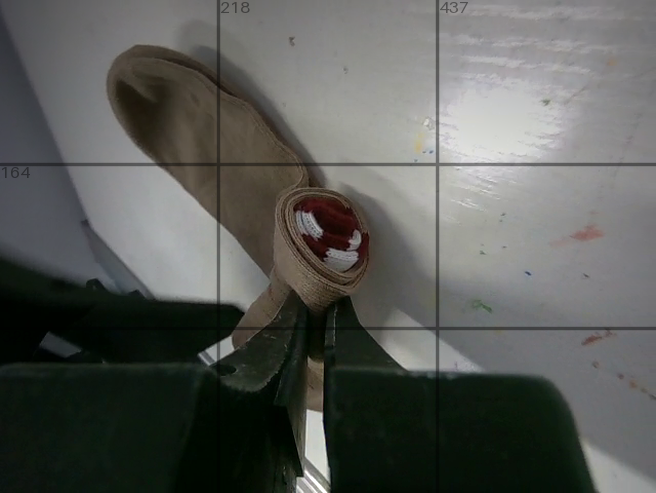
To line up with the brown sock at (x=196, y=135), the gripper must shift left.
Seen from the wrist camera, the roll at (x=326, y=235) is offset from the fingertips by 0.2 cm to the right.
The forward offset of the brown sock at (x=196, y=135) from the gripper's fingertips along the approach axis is 7.4 cm.
